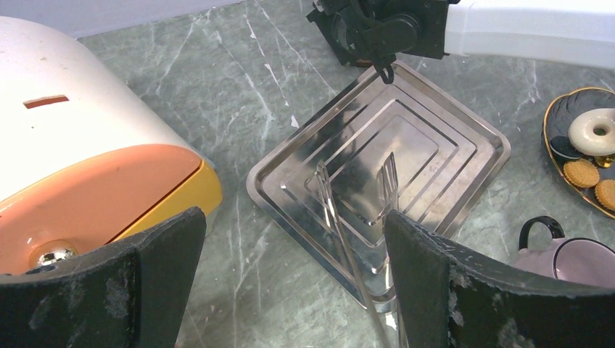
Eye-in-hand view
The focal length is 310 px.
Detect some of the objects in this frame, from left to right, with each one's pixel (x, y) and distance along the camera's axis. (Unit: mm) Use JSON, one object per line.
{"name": "white orange container", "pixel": [86, 165], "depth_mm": 175}
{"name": "metal tongs", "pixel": [389, 172], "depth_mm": 459}
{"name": "silver metal tray", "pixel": [445, 155], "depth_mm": 477}
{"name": "black plate", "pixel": [563, 109], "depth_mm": 505}
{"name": "pink mug", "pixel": [578, 260], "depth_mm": 360}
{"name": "round brown cookie", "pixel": [582, 173], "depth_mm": 461}
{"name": "white donut", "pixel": [592, 133], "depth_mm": 445}
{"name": "round brown cookie", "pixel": [605, 190], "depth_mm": 454}

